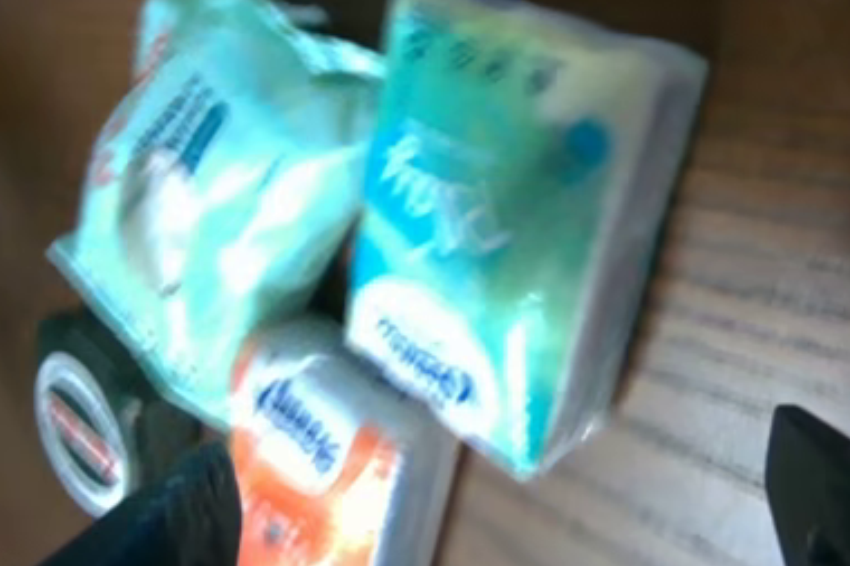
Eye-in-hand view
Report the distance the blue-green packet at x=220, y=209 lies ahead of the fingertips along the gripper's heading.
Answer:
7.3 cm.
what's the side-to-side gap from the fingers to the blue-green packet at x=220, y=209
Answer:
Left: 5.7 cm.
